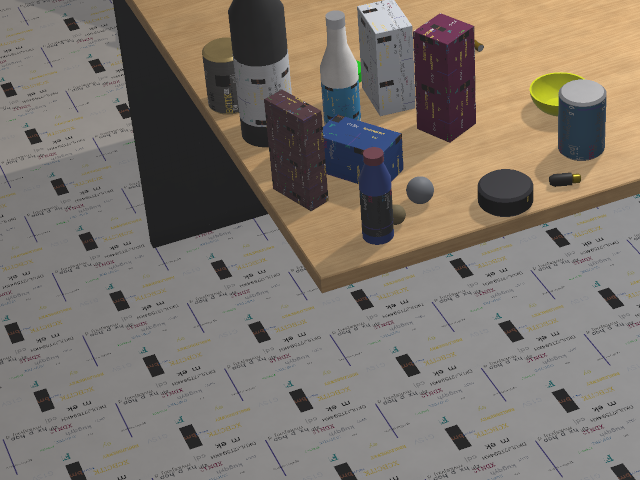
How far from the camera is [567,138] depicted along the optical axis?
2.897 metres

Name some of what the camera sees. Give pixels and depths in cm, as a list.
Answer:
- can (220, 76): 303.8 cm

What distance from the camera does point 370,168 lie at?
270.9 cm

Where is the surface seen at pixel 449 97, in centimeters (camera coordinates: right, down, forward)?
(20.5, -22.5, 292.7)

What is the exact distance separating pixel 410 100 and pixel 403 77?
0.049 meters

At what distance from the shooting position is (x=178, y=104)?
3.693 m

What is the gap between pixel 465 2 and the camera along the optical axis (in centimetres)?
332.4

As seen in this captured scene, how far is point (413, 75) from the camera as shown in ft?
9.925

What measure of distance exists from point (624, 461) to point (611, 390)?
0.612ft

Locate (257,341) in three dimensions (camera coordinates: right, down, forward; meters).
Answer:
(-0.122, 0.198, 3.612)

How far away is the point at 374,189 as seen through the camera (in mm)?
2719

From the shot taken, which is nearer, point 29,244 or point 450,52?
point 450,52

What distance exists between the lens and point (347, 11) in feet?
10.915

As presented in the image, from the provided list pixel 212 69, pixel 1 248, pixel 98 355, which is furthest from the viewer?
pixel 1 248

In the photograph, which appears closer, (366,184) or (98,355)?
(366,184)

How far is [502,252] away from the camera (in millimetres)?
3781

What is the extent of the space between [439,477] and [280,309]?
0.569 meters

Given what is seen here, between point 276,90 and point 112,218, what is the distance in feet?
3.615
